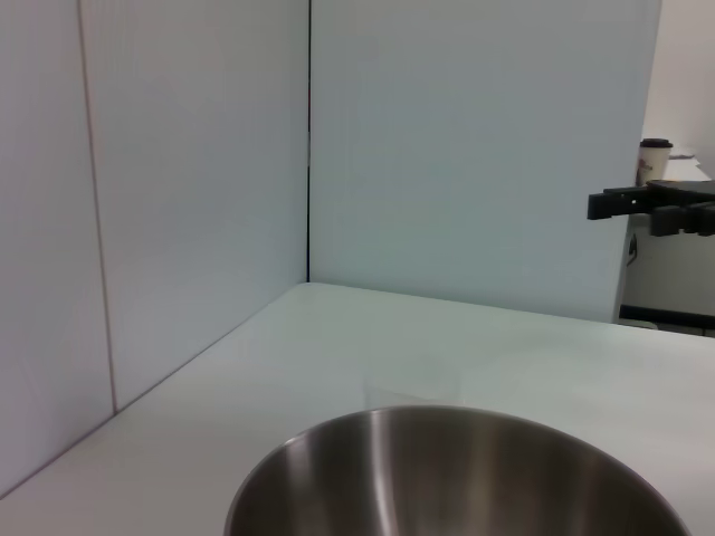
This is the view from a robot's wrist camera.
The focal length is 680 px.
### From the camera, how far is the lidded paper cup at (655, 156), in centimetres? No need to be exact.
The distance from the camera to the lidded paper cup at (655, 156) is 184 centimetres.

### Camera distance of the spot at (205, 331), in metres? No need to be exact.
The spot at (205, 331) appears at a camera distance of 0.71 metres.

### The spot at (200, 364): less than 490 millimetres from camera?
no

